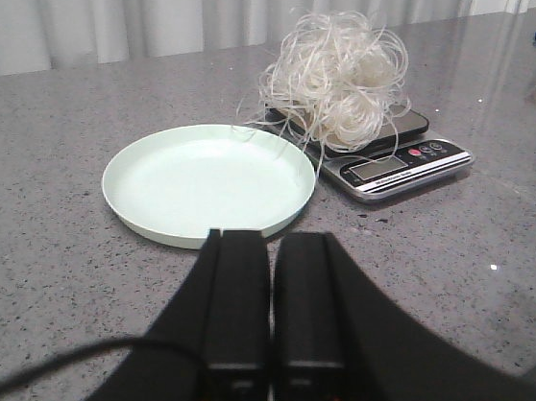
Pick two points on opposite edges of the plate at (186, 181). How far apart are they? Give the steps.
Real size ≈ 18.0 cm
Edges: (106, 202), (312, 166)
Apparent size = sqrt((312 - 106)^2 + (202 - 166)^2) = 209 px
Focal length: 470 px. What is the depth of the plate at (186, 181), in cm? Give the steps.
Depth = focal length * real size / apparent size = 470 * 18.0 / 209 = 40.5 cm
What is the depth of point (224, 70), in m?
0.715
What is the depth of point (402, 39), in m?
0.898
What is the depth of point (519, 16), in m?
1.090
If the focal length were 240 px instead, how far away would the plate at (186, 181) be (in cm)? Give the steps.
Depth = focal length * real size / apparent size = 240 * 18.0 / 209 = 20.7 cm
